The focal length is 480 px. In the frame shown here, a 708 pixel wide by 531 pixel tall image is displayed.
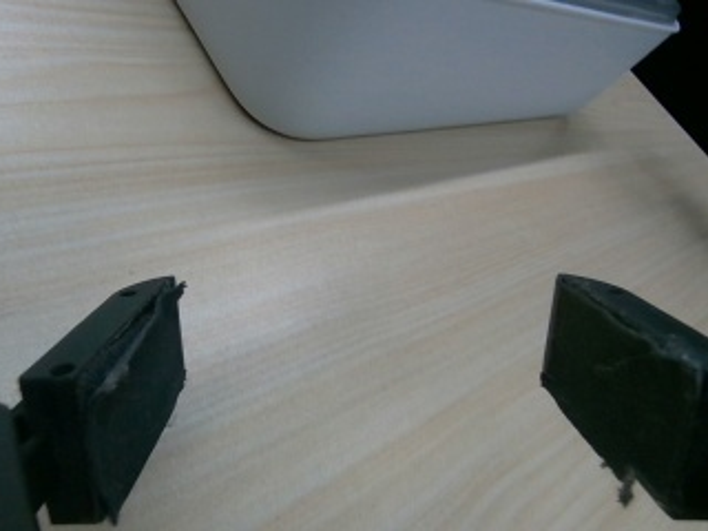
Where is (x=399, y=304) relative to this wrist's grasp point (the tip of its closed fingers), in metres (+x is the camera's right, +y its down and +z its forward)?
(0.014, 0.007, 0.069)

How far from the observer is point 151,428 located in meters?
0.079

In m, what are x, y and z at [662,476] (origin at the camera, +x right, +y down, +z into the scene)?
(0.044, 0.030, 0.070)

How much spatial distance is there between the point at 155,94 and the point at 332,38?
70 mm

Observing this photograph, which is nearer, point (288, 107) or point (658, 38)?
point (288, 107)

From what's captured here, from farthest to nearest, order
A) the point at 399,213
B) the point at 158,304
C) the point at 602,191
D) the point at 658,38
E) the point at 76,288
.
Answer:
the point at 602,191 → the point at 658,38 → the point at 399,213 → the point at 76,288 → the point at 158,304

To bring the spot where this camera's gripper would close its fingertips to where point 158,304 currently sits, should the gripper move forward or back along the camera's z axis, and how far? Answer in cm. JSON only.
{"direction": "back", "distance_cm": 3.1}

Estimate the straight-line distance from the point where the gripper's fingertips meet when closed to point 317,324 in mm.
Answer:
48

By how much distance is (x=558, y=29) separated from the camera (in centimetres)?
22.2

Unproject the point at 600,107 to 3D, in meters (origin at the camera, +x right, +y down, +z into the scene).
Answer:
(0.219, -0.141, 0.438)

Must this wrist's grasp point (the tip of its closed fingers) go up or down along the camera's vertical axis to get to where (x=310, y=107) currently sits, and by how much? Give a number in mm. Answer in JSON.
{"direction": "up", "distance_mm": 68}

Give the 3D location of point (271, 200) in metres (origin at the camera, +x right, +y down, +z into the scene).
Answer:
(-0.031, -0.024, 0.177)

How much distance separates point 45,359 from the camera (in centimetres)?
6.2

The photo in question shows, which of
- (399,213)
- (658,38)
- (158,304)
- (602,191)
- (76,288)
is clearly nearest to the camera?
(158,304)

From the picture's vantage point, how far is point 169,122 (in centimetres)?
17.1

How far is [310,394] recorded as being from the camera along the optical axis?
14.3 centimetres

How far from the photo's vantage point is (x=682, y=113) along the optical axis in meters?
0.568

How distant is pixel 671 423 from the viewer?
68 millimetres

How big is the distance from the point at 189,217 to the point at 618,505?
0.190 meters

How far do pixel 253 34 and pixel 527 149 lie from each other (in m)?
0.208

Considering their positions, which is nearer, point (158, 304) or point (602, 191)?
point (158, 304)

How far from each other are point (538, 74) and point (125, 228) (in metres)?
0.222

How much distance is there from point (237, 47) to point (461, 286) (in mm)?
130

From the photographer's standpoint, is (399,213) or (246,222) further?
(399,213)

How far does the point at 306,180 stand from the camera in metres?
0.192

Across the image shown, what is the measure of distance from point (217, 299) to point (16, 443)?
0.296ft

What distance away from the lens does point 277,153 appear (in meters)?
0.192
